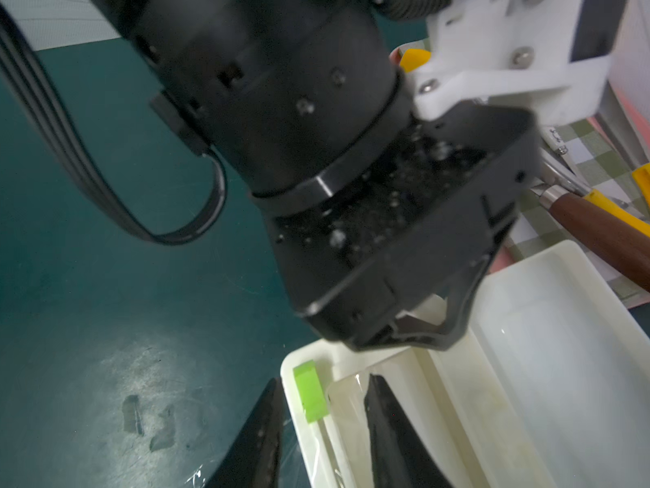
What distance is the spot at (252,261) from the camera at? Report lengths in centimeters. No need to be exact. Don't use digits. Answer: Twenty-four centimetres
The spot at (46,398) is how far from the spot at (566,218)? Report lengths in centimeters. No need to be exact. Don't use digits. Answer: Forty-three centimetres
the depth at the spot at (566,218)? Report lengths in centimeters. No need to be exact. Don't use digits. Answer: Twenty-four centimetres
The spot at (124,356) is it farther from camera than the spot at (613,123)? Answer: No
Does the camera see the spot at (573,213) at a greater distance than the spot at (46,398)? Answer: Yes
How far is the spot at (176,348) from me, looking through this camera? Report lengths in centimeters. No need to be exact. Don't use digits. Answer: Twenty-one centimetres
